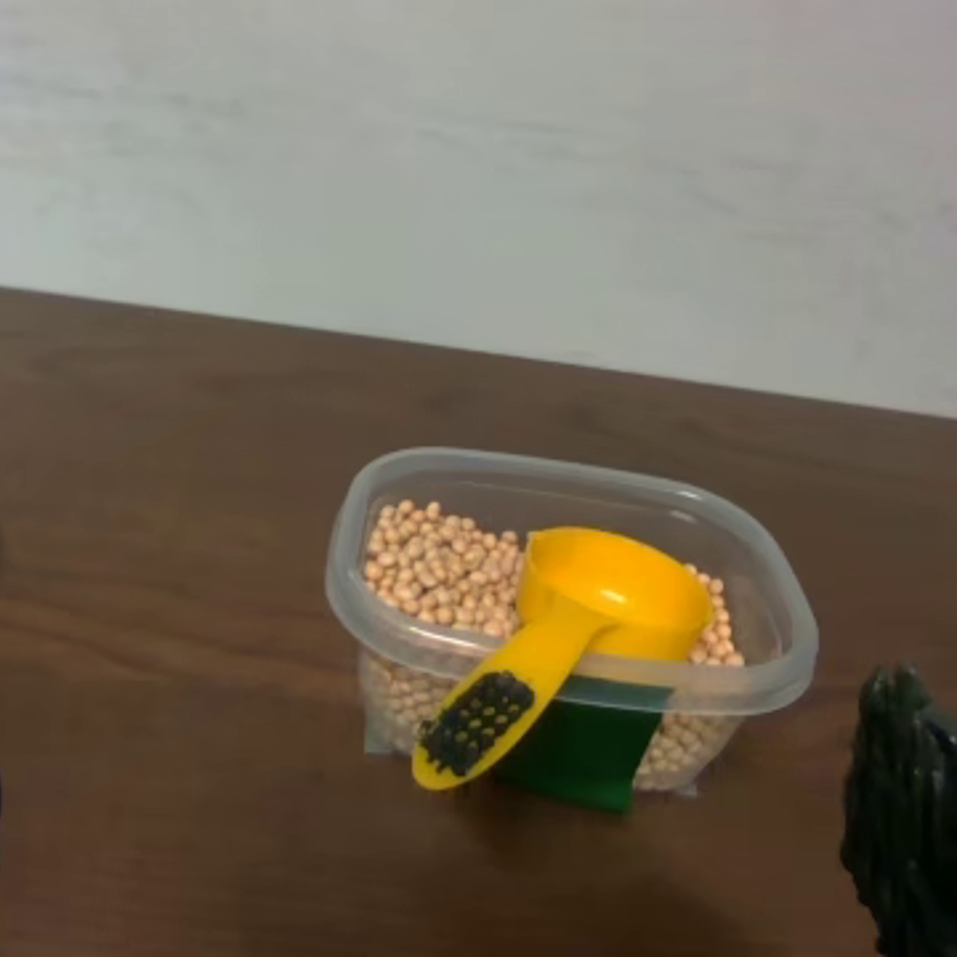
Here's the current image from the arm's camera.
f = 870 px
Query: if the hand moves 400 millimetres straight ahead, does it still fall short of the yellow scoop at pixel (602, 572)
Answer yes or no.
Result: no
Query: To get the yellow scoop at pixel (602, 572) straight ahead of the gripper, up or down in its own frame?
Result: down
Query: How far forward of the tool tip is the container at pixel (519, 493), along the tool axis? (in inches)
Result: 9.4 inches
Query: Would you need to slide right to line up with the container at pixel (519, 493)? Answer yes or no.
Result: yes
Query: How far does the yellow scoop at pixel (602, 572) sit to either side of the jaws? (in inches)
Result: right by 2.7 inches
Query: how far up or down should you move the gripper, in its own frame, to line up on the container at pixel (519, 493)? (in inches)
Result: down by 3.1 inches
